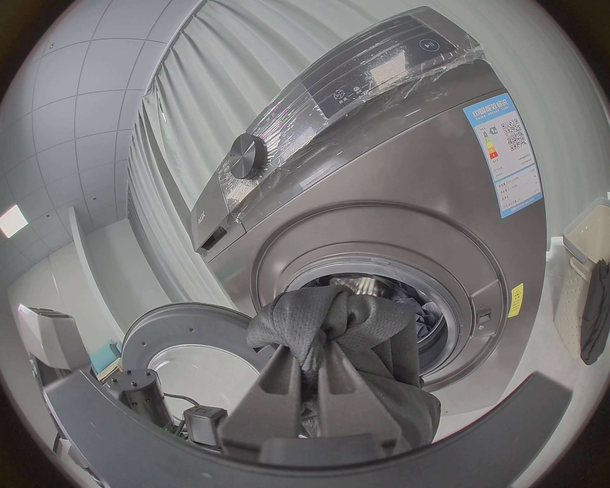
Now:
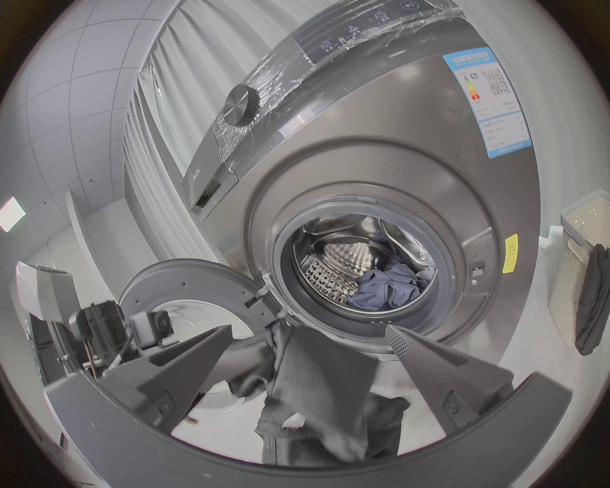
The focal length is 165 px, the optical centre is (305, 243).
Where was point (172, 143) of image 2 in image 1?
[176, 171]
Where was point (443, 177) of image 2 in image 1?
[453, 237]
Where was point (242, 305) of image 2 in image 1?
[251, 350]
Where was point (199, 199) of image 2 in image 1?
[204, 242]
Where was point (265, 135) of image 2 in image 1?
[274, 191]
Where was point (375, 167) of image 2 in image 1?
[386, 229]
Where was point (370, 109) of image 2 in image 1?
[384, 172]
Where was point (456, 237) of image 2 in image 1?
[464, 290]
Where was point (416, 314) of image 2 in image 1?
[427, 352]
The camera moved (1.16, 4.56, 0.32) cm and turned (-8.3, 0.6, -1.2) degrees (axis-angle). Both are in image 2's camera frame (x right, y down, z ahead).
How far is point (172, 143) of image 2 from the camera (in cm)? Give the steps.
Same point in image 1: (176, 171)
Lens distortion: too large to triangulate
Estimated depth ≈ 101.0 cm
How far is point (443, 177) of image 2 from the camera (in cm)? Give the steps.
Same point in image 1: (453, 237)
Lens distortion: too large to triangulate
Estimated depth ≈ 13.3 cm
